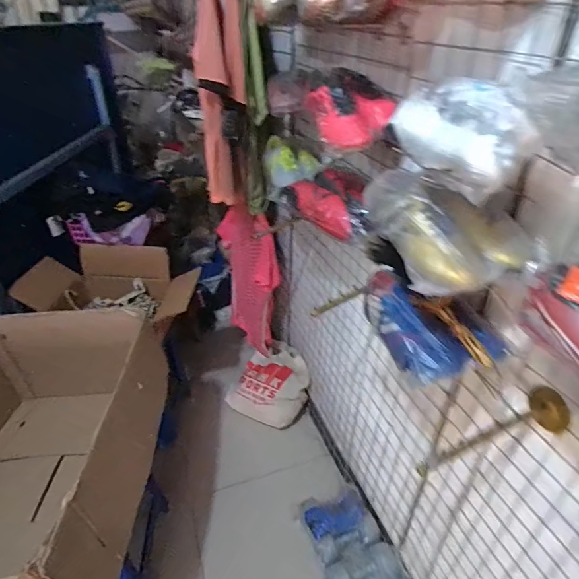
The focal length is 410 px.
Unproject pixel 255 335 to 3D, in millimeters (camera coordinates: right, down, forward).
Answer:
(-157, 211, 1900)

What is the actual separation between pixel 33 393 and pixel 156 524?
0.607 metres

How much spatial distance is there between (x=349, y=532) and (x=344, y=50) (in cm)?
146.0

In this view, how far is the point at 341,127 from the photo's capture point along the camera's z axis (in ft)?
2.648

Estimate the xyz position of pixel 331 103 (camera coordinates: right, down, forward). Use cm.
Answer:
(8.4, -37.1, 81.3)

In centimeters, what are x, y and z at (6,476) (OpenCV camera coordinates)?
(-80.5, 53.2, 116.0)

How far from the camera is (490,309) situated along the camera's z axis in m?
0.726

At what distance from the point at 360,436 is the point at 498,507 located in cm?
60.0

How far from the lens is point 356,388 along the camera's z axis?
1.397 m

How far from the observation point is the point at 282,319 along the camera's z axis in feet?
6.213

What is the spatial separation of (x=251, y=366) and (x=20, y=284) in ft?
3.218

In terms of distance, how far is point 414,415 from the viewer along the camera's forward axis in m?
1.066

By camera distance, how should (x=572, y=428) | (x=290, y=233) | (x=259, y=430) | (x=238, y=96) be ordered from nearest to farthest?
(x=572, y=428) → (x=238, y=96) → (x=290, y=233) → (x=259, y=430)

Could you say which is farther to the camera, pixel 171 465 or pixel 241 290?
pixel 241 290

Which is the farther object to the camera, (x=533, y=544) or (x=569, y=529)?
(x=533, y=544)

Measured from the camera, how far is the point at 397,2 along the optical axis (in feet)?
2.192

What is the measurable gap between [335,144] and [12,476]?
1.258m

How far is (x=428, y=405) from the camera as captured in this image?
98.5 centimetres

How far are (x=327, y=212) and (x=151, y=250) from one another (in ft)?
3.153

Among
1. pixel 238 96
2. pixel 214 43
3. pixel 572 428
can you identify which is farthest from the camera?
pixel 238 96

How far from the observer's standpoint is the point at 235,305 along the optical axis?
211.3 centimetres

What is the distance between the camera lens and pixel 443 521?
41.23 inches

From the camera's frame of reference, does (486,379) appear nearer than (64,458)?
Yes
